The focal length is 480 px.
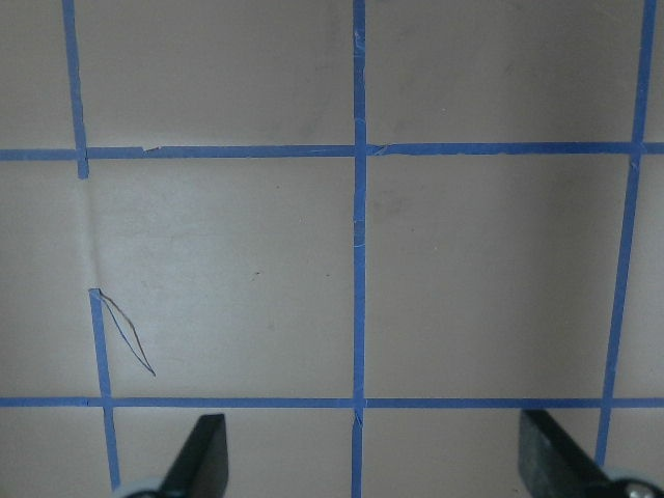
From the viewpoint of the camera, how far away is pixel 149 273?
1.459ft

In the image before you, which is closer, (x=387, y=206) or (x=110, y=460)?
(x=387, y=206)

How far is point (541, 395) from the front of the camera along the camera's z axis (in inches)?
18.17

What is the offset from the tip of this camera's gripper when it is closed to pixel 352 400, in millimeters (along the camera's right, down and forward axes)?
(6, 89, 306)

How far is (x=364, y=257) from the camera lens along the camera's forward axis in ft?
1.438

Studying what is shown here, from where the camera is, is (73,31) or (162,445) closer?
(73,31)

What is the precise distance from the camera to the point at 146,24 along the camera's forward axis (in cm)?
40.2

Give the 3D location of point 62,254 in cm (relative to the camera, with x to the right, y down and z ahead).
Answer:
(-24.9, 0.5, 44.3)

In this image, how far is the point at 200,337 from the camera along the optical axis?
1.497ft

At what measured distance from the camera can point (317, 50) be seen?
404mm

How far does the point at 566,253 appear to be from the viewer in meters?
0.434

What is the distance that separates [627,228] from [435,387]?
22.5 centimetres

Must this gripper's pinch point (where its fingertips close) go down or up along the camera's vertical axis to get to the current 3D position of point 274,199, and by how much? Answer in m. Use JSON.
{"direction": "up", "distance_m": 0.102}

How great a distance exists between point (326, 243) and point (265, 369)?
137mm

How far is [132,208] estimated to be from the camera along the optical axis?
0.433 m

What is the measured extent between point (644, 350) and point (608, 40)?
280 millimetres

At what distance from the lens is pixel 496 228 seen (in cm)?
43.1

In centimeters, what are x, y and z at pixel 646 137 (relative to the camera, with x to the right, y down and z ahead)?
(26.9, -9.6, 41.3)

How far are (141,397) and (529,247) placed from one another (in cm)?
39.3

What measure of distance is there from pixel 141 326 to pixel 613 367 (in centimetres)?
44.7

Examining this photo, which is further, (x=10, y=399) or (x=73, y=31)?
(x=10, y=399)

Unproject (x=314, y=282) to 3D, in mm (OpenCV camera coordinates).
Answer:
(-18, 31, 444)

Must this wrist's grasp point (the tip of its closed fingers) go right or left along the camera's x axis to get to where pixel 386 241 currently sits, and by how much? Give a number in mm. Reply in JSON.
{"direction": "right", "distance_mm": 35}

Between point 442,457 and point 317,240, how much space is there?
0.817 ft

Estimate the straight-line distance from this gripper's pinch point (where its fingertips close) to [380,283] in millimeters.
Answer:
285
